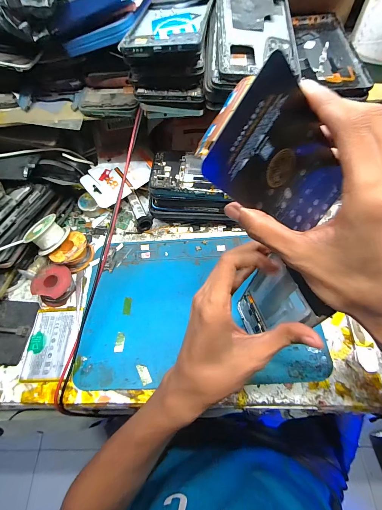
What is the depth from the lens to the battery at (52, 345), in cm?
31.8
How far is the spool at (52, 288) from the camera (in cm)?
34.5
